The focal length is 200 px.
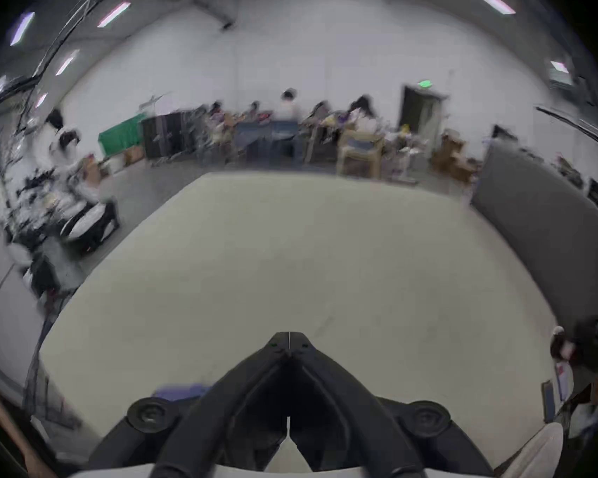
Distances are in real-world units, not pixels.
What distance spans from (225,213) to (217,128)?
3221mm

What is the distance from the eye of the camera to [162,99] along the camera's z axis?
4.605 metres

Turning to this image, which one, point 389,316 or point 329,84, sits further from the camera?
point 329,84

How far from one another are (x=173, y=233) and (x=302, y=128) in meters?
3.011

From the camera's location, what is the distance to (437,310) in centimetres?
43.6

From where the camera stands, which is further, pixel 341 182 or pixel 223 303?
pixel 341 182

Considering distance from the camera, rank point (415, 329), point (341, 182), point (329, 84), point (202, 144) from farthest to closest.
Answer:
point (329, 84), point (202, 144), point (341, 182), point (415, 329)

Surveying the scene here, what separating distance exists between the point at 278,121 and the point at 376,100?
12.094ft

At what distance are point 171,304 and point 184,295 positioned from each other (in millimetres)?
46

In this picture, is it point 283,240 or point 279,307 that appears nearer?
point 279,307

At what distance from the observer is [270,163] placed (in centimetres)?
345.1

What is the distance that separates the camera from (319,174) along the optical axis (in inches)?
116.56

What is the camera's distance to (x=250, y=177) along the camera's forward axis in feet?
4.087

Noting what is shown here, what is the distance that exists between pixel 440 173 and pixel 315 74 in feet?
13.637

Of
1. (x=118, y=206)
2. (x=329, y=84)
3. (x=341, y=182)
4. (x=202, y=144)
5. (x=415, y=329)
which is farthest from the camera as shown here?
(x=329, y=84)

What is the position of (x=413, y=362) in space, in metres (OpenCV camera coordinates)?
(0.251, 0.263, 0.330)

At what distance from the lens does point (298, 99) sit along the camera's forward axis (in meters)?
4.657

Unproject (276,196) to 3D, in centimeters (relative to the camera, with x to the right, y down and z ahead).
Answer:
(-11.3, -21.3, 97.9)

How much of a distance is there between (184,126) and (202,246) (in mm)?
5527

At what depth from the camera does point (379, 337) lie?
389mm

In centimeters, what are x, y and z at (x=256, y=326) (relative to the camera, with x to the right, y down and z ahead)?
(-9.3, 19.5, 41.1)

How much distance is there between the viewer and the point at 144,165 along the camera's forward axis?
444.2cm

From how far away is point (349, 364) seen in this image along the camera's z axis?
1.124ft
